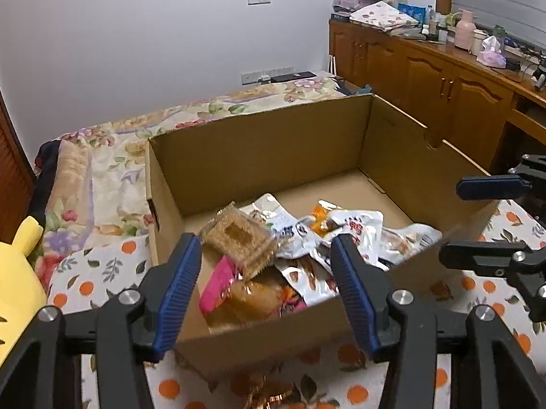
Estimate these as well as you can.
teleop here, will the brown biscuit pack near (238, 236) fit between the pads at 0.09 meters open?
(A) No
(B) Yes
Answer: B
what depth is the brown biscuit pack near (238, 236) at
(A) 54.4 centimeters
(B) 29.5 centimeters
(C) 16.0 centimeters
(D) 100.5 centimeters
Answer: B
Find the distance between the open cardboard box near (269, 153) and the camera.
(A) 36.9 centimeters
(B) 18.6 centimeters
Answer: A
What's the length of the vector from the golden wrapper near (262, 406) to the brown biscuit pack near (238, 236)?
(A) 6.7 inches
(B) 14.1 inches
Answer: A
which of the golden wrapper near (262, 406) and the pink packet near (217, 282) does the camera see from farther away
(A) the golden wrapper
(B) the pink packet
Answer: B
